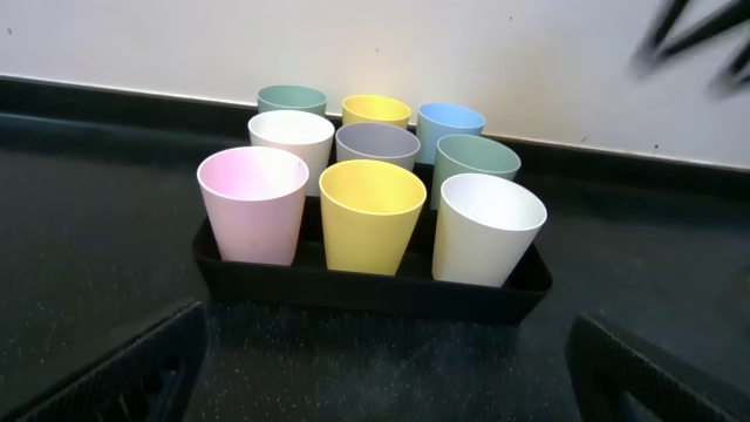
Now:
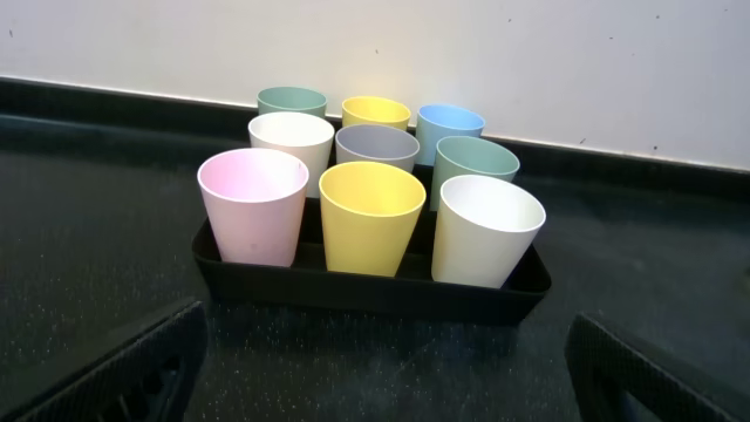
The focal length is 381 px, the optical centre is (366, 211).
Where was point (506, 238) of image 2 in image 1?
[507, 237]
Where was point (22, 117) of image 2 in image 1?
[21, 116]
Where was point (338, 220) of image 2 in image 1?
[338, 219]
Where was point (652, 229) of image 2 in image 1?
[653, 227]
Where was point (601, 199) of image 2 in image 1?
[602, 198]
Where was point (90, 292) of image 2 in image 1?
[90, 291]
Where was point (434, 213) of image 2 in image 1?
[434, 212]
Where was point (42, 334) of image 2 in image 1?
[41, 333]
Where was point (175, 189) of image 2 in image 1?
[174, 187]
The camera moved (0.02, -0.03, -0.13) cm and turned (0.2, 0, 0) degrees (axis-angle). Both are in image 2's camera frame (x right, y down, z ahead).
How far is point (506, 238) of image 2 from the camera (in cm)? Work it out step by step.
In image 1: (507, 237)
Lens distortion: small
Without the rotation = (507, 237) rotated by (-0.2, 0, 0) degrees = (507, 238)
Parallax in x = 507 - 506 = 1 px, too small to triangulate
Estimated depth: about 25.1 cm
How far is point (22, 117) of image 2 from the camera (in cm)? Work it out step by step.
In image 1: (21, 116)
Lens distortion: small
Without the rotation = (21, 116) rotated by (-0.2, 0, 0) degrees = (21, 117)
Parallax in x = 21 - 22 = -1 px, too small to triangulate
Estimated depth: about 49.7 cm
